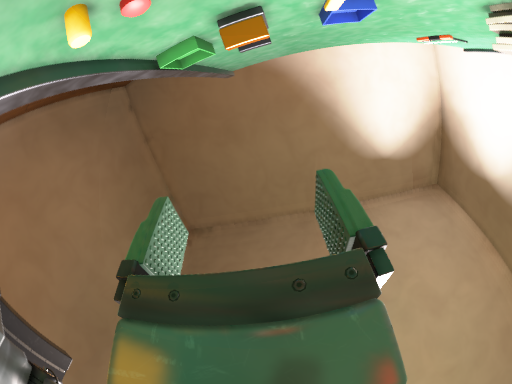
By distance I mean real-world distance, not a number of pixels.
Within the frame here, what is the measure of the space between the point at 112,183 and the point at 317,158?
8.615 ft

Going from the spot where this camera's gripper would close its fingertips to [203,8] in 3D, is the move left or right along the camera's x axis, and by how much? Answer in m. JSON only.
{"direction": "left", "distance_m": 0.061}

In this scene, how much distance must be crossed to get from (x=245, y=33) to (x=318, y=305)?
30.4 cm

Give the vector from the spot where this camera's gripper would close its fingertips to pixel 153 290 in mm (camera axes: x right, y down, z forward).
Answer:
(-31, 28, -69)

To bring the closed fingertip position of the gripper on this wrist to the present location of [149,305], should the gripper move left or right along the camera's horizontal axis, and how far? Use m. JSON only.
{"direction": "left", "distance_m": 0.031}

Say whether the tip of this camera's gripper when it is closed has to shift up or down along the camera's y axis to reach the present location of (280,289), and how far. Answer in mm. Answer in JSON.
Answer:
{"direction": "down", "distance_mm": 22}

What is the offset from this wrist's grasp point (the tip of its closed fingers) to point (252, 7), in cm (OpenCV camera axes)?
(0.2, -28.9, 8.1)

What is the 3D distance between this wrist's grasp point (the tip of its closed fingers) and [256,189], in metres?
2.741

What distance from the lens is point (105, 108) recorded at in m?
1.929

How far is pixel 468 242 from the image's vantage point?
4.325 ft

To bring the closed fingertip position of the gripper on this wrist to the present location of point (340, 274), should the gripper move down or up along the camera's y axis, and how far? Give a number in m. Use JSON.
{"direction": "down", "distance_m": 0.018}

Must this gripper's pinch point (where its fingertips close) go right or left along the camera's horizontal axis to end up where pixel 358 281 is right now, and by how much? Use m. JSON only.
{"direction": "right", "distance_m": 0.040}

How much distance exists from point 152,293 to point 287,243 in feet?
8.394

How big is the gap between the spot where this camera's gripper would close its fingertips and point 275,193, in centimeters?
274.7

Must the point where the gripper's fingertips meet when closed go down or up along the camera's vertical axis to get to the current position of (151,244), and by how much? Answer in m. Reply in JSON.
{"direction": "down", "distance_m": 0.019}

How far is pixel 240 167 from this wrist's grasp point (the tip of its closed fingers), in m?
2.626

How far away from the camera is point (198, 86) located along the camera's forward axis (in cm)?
221.2

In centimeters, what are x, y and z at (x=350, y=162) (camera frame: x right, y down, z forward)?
(126.8, -39.6, 245.7)

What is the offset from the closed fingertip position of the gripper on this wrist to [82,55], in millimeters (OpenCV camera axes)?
(-205, -176, 5)

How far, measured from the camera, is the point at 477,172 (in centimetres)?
132.7
